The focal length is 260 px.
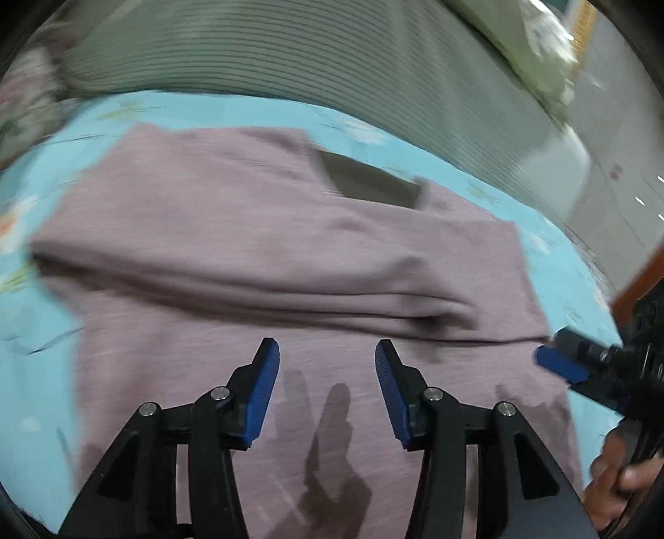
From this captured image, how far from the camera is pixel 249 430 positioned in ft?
0.215

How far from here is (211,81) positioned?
298 mm

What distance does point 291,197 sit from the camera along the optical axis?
185 millimetres

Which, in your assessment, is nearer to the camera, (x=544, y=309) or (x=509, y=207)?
(x=544, y=309)

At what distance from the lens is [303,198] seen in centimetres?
18.9

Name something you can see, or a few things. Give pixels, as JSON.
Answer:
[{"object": "mauve sweater", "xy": [257, 232]}]

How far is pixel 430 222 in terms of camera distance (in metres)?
0.233

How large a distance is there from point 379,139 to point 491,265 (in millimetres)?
238

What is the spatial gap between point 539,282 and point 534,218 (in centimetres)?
26.2

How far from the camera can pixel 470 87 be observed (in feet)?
1.007

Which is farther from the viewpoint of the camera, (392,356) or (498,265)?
(498,265)

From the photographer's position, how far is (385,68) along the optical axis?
29.1 centimetres

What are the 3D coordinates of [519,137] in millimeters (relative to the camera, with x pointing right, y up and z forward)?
(399, 291, 358)

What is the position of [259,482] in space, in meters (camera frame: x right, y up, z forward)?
(-0.035, -0.106, 0.097)

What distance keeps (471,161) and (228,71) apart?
47.3 centimetres

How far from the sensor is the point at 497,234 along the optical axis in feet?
0.896

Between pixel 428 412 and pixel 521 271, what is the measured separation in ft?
0.922
